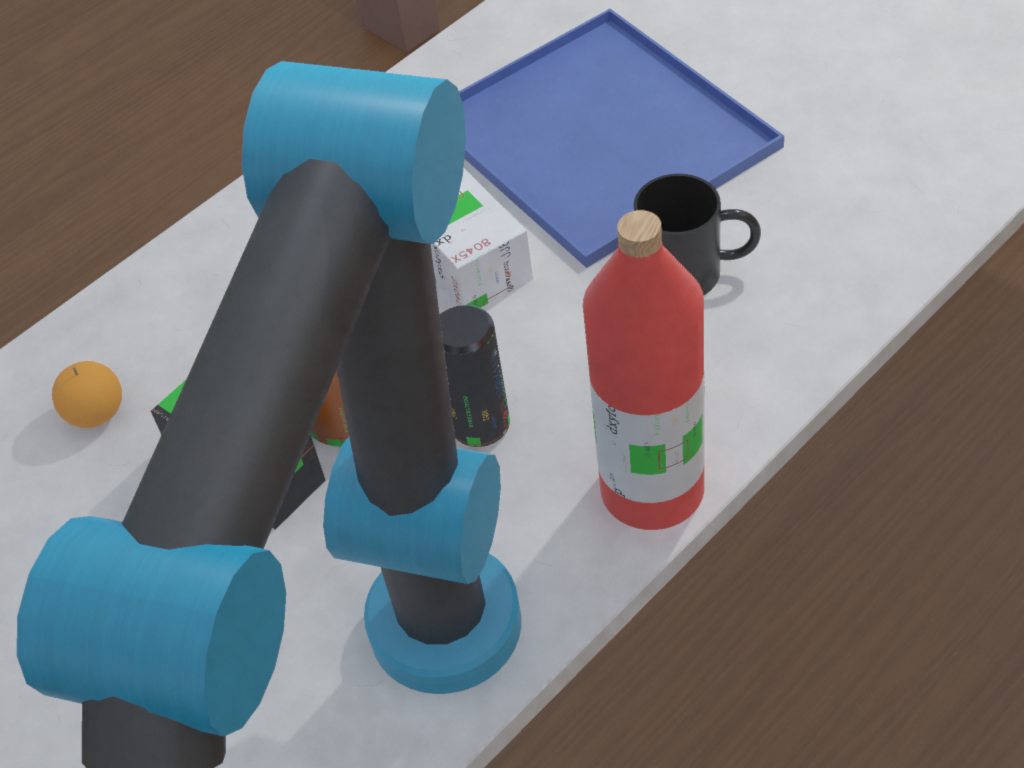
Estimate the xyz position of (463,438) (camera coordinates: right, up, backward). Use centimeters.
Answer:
(-4.2, -4.7, -132.1)

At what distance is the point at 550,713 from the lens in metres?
2.17

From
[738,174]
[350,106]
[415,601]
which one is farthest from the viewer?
[738,174]

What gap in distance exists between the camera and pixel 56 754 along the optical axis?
118.2 centimetres

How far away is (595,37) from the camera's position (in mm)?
1663

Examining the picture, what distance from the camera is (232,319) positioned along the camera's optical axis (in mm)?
802

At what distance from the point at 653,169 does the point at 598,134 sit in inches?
3.10

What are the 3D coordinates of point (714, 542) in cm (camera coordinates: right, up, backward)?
(30.9, -24.2, -232.1)

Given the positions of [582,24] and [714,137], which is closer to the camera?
[714,137]

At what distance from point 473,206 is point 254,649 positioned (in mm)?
728

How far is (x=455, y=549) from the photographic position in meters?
1.03

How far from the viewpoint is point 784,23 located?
1.65m

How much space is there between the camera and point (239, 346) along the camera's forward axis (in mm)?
792

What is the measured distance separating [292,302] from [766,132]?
848 millimetres

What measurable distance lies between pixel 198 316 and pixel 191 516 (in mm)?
733

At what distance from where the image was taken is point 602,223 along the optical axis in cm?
148.3

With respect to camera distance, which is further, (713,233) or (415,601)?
(713,233)
